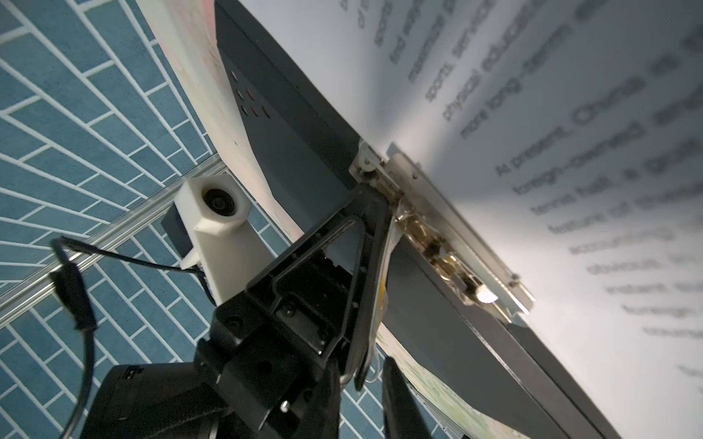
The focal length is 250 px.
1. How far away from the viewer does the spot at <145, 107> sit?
38 centimetres.
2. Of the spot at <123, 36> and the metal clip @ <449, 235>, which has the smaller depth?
The metal clip @ <449, 235>.
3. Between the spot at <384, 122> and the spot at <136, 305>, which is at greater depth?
The spot at <136, 305>.
